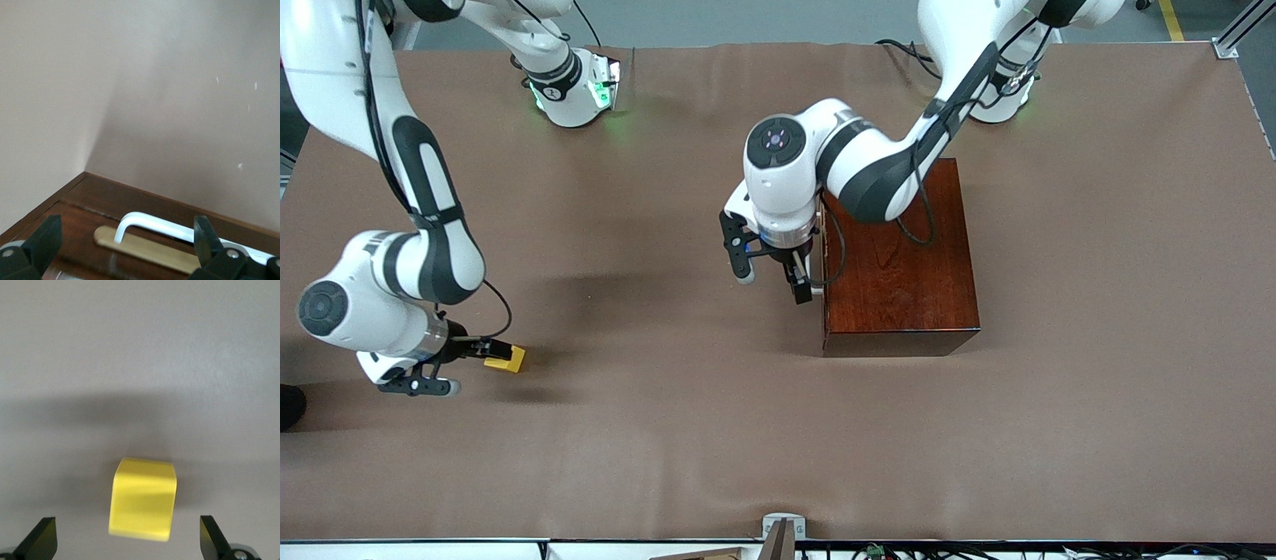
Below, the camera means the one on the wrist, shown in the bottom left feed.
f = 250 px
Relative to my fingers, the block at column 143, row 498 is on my right.
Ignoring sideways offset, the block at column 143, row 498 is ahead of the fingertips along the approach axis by 1.1 in.
